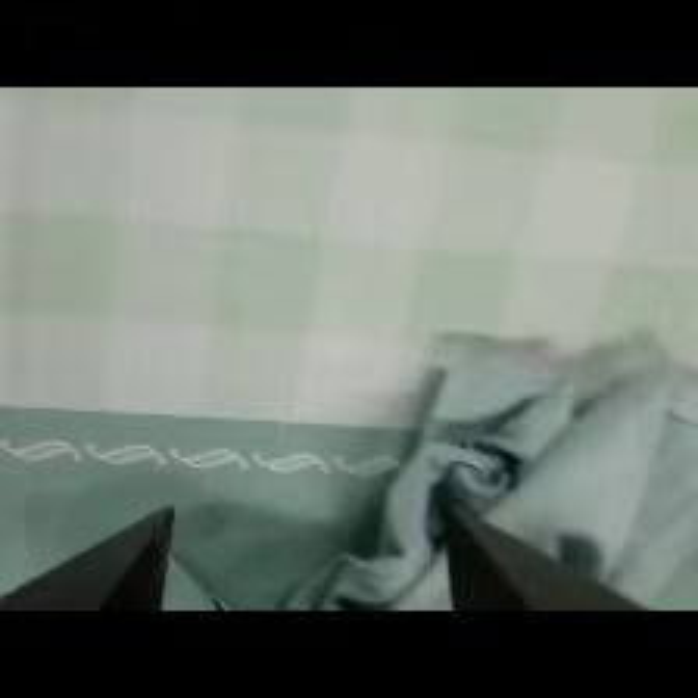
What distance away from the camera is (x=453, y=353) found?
0.281m

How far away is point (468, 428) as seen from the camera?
0.281 meters

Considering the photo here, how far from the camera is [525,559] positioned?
157 mm

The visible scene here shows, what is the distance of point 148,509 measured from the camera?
29.0 centimetres

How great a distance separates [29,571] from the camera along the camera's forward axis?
0.960 feet

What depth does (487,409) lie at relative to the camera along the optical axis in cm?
27.9

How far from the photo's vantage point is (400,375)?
11.11 inches

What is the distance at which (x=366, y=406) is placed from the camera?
28.5cm
